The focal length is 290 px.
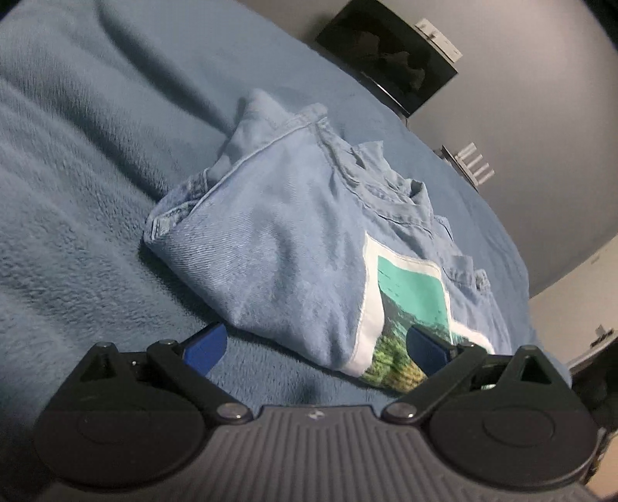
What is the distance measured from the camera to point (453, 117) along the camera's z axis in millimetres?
1721

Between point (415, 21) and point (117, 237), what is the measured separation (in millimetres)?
2198

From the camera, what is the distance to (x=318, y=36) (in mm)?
1455

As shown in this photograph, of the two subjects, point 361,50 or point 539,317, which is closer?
point 361,50

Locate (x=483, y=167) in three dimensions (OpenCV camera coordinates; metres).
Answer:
(1.292, -0.711, 1.859)

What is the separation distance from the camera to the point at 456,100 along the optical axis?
1643 millimetres

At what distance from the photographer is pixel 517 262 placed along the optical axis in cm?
94.1

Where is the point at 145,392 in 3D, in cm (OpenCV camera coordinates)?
(-4.4, 3.5, 6.0)

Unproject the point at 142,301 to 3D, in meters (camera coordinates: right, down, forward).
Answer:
(-0.088, 0.021, 0.128)

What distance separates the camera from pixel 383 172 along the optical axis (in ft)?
1.44

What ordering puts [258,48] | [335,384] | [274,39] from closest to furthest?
[335,384] → [258,48] → [274,39]

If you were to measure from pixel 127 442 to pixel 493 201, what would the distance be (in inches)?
99.01

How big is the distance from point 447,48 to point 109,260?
2.22 metres

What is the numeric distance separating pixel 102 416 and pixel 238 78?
40.2 centimetres

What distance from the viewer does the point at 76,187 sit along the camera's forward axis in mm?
113

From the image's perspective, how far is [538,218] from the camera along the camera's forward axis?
1961 mm

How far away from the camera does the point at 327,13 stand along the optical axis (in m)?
1.45

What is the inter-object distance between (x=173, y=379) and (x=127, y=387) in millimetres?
15

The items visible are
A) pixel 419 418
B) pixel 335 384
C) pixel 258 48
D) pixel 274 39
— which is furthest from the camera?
pixel 274 39

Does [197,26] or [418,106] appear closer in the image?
[197,26]

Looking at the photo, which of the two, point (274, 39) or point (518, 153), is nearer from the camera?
point (274, 39)

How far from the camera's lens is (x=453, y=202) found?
0.77m

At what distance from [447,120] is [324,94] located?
5.448 feet
